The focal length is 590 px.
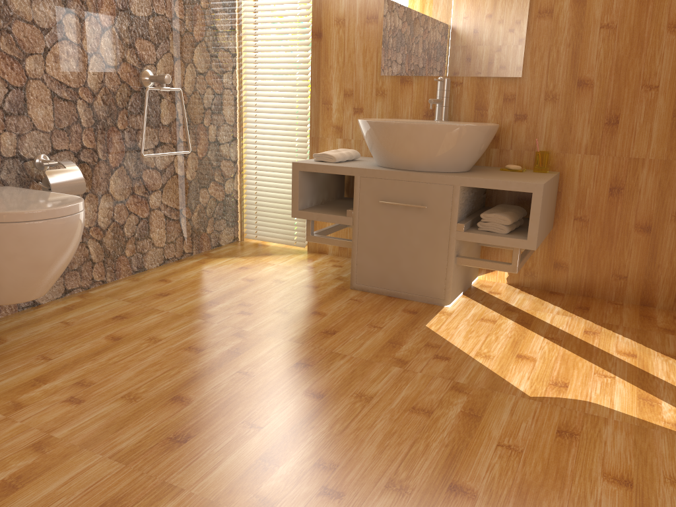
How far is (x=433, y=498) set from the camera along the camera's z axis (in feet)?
4.32

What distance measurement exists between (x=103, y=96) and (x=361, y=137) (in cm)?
128

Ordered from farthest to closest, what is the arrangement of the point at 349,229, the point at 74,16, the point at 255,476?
the point at 349,229, the point at 74,16, the point at 255,476

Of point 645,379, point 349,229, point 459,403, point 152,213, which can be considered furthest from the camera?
point 349,229

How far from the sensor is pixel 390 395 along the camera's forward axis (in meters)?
1.77

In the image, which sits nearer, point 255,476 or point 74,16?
point 255,476

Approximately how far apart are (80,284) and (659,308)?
2568 millimetres

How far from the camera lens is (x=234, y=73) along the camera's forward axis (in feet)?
10.8

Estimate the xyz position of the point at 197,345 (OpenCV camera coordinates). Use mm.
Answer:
(-498, 327, 2080)

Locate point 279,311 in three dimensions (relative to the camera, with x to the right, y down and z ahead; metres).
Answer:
(-0.24, 0.24, 2.44)

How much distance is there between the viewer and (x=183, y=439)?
4.96ft

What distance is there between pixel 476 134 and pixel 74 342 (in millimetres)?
1746

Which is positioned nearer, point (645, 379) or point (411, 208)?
point (645, 379)

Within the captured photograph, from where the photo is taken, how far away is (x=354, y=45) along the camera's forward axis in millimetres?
3010

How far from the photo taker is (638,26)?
243 cm

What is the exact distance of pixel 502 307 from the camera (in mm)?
2576

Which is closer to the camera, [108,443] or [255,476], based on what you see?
[255,476]

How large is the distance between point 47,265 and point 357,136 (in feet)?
5.72

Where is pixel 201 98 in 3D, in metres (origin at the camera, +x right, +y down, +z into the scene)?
(-0.72, -0.82, 3.07)

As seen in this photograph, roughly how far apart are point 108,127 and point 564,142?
204 centimetres

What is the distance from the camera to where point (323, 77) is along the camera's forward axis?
3127 millimetres

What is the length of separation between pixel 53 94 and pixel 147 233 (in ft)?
2.60

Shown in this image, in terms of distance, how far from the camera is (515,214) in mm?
2481
